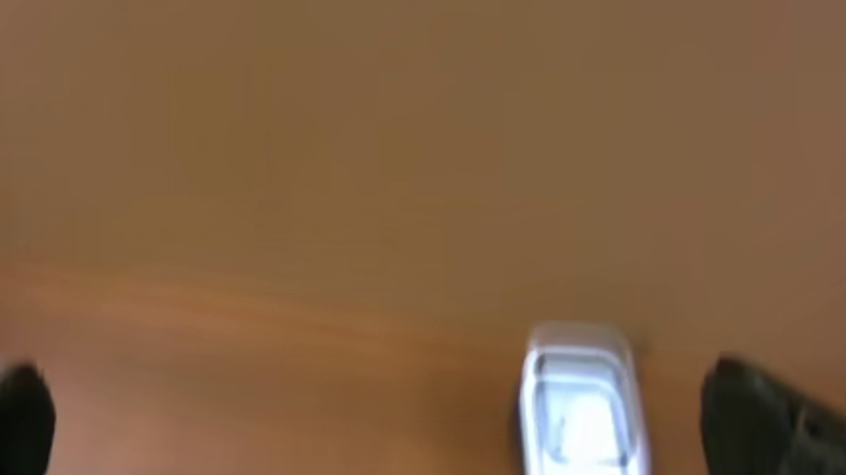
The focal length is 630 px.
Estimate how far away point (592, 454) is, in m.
0.478
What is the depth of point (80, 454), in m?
0.518
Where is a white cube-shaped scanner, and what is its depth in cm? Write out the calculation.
Location: (583, 425)
Edges: (520, 421), (643, 421)
Apparent size = 643 - 520 = 123 px
Real size ≈ 9.8 cm
Depth = focal length * real size / apparent size = 630 * 9.8 / 123 = 50.2 cm
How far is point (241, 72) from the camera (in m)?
0.501
